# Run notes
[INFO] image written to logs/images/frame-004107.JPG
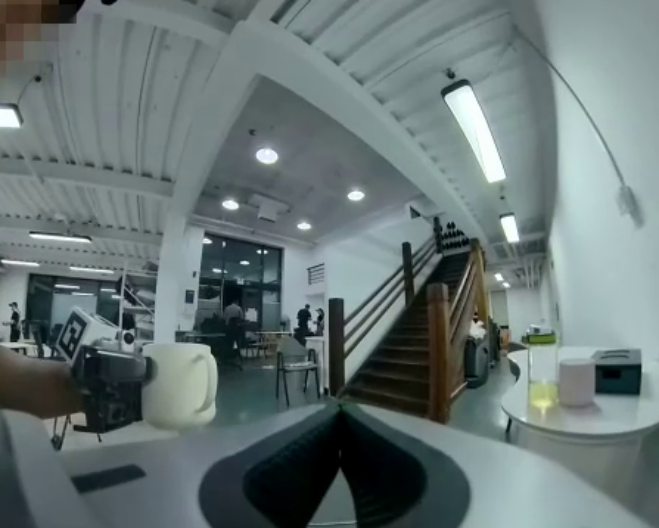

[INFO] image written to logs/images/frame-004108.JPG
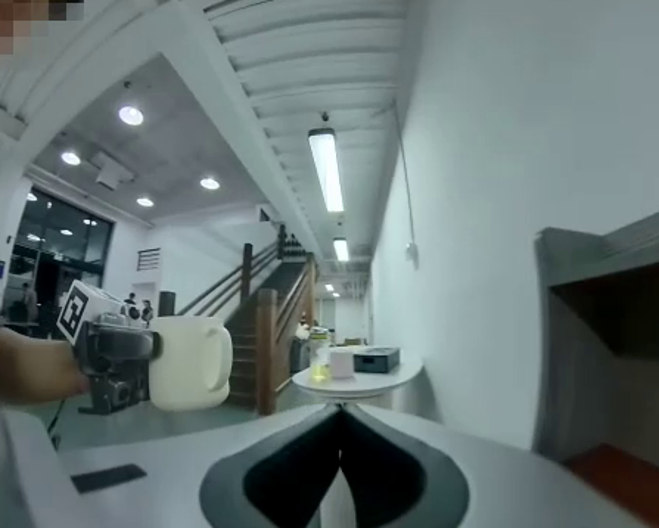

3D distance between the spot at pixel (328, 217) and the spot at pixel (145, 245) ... 23.0 feet
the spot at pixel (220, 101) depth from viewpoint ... 4.3 feet
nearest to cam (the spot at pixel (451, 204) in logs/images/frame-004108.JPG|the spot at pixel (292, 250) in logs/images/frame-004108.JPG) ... the spot at pixel (451, 204) in logs/images/frame-004108.JPG
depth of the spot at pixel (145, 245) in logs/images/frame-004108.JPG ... 21.6 feet
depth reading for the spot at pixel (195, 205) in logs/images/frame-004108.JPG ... 23.4 feet
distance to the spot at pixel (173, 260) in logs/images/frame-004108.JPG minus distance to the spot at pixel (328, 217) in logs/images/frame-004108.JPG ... -3.0 feet
